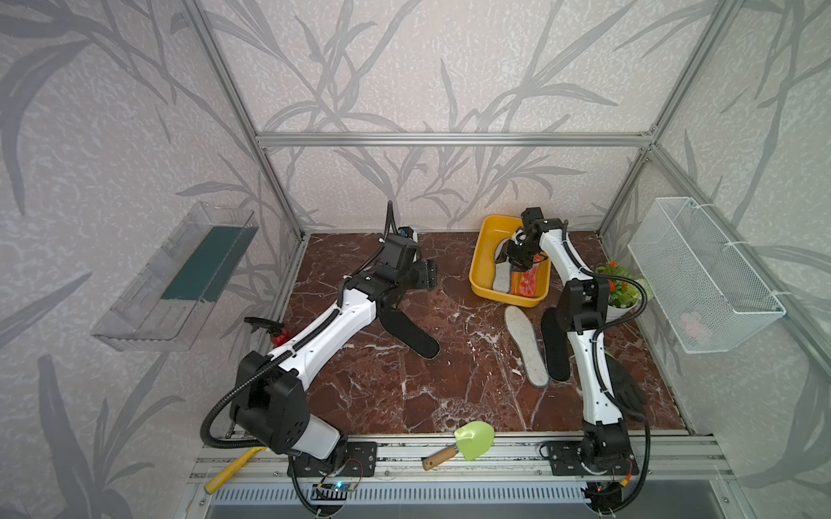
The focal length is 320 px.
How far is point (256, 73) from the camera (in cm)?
83.3
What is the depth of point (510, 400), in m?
0.840
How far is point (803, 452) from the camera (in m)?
0.592
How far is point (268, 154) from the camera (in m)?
0.998
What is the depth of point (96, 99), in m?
0.534
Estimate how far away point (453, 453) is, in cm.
75.1
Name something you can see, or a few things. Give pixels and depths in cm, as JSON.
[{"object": "green circuit board", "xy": [338, 485], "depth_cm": 71.7}, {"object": "red spray bottle", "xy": [256, 323], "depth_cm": 80.1}, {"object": "green garden trowel", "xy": [475, 440], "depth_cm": 77.7}, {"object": "white wire basket", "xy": [720, 305], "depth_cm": 61.8}]
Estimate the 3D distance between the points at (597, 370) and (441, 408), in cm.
39.2
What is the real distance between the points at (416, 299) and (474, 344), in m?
0.239
